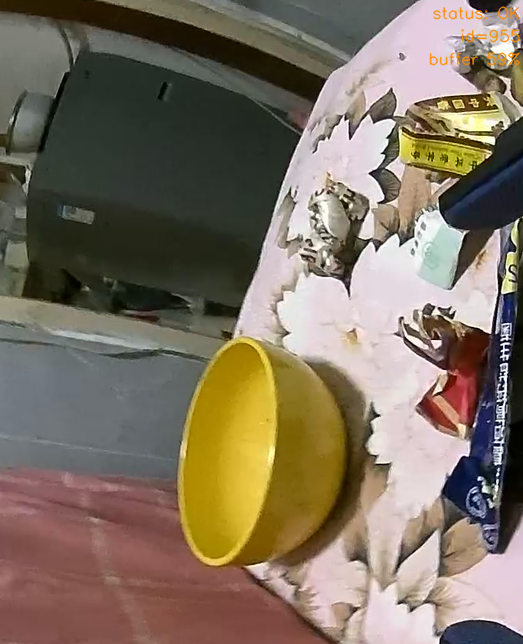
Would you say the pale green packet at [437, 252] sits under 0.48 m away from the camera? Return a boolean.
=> True
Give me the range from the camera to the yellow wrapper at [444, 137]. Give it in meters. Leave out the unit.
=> 0.199
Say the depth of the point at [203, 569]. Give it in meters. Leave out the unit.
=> 0.293
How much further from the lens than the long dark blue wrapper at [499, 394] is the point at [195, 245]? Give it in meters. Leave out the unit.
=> 1.108
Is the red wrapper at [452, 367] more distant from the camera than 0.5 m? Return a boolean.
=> False
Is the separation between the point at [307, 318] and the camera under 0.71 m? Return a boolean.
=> True
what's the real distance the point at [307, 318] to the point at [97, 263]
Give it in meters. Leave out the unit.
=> 1.230
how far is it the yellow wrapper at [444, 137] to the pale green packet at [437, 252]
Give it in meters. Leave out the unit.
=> 0.061
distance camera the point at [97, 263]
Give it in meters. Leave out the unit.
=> 1.409
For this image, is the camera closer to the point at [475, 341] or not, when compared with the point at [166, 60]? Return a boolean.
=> True
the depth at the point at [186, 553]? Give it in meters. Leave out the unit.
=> 0.319
